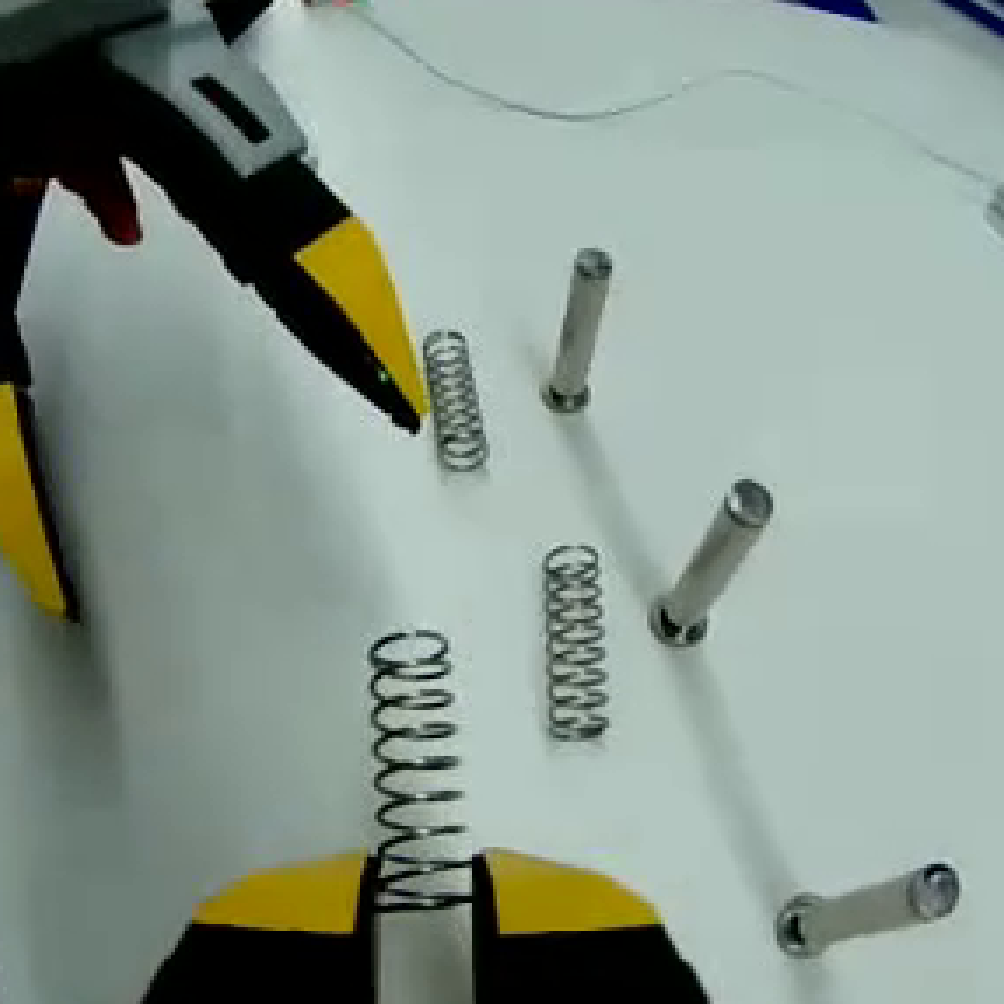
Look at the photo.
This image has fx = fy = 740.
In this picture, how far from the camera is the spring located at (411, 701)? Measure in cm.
That's 18.5 centimetres.
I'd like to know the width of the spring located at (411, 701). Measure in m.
About 0.021 metres, judging by the image.
